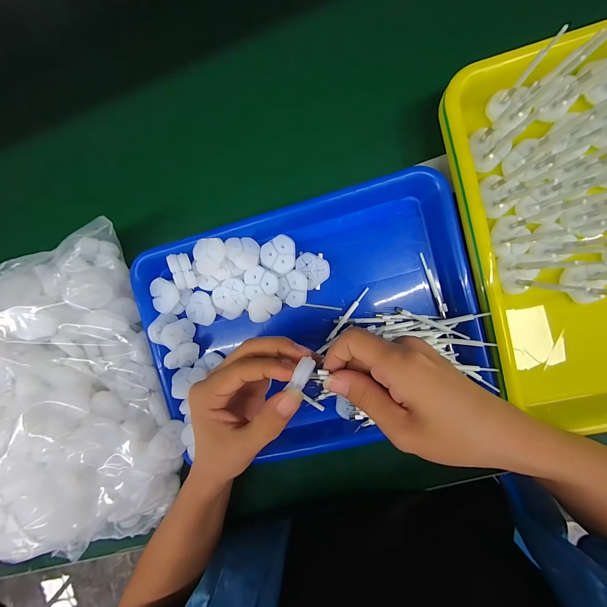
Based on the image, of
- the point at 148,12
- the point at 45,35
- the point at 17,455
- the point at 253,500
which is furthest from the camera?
the point at 148,12

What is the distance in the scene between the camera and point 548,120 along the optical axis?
234 millimetres

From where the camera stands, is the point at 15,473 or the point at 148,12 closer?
the point at 15,473

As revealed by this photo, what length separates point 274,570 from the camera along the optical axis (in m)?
0.24

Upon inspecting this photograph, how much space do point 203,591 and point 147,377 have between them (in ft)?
0.65

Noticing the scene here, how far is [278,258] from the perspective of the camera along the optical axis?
270 mm

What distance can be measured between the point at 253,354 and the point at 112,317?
0.17 meters

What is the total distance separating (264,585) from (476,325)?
0.29 m

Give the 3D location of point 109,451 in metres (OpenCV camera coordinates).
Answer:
(-0.190, 0.145, 0.258)

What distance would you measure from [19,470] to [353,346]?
0.30 meters

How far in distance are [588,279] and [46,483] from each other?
0.52 m

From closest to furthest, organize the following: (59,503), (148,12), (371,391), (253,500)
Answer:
(371,391), (59,503), (253,500), (148,12)

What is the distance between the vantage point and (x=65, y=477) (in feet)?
0.81

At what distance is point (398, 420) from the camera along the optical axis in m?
0.17

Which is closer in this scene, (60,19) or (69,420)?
(69,420)

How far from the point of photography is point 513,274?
245 millimetres

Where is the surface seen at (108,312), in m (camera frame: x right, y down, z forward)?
(-0.196, 0.009, 0.266)

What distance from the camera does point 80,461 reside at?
249 mm

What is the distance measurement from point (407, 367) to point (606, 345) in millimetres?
387

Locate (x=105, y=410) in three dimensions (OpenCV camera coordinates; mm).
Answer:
(-196, 106, 261)

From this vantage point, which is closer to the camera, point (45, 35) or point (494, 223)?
point (494, 223)

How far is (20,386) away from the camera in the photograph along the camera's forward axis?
0.24 metres

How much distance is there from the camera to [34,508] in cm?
23.8
